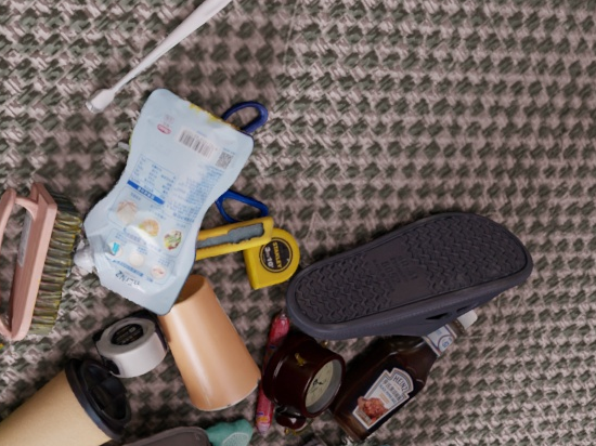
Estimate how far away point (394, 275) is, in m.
1.00
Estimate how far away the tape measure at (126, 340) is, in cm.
97.4
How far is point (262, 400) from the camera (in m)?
1.06
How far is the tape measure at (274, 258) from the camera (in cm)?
100.0
